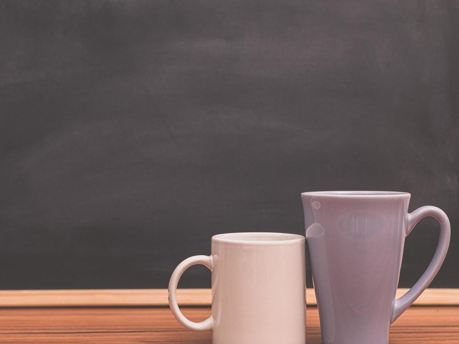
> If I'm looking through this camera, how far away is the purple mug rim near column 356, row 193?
67cm
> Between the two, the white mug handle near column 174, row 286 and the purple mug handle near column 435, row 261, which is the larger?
the purple mug handle
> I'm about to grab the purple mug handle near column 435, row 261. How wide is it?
4cm
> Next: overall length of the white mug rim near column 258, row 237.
8cm
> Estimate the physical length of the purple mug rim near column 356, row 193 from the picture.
9cm
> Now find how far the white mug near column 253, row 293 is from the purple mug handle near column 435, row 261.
15cm
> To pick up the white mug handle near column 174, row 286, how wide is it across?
4cm
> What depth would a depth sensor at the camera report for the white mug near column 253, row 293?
61cm
